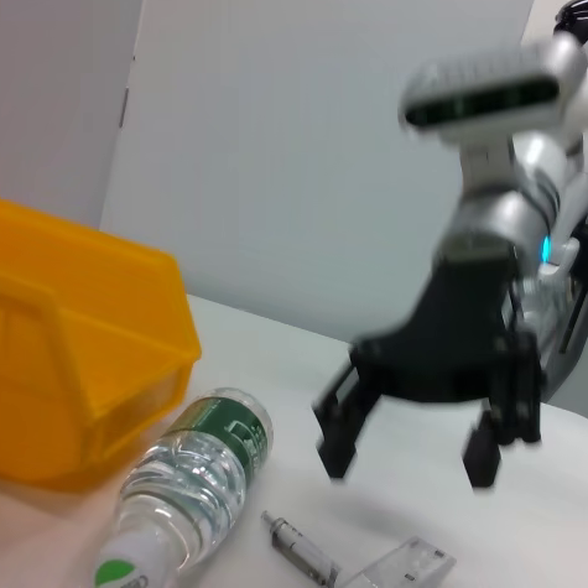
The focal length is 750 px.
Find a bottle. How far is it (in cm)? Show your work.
Location: (182, 498)
Edges: (133, 471), (233, 522)
Apparent span = sqrt((233 - 133)^2 + (522 - 471)^2) = 112 px
Physical span: about 5.9 cm
Depth = focal length * physical span / apparent span = 750 * 5.9 / 112 = 39.5 cm
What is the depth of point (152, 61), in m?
0.839
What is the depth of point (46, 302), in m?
0.384
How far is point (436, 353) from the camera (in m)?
0.392
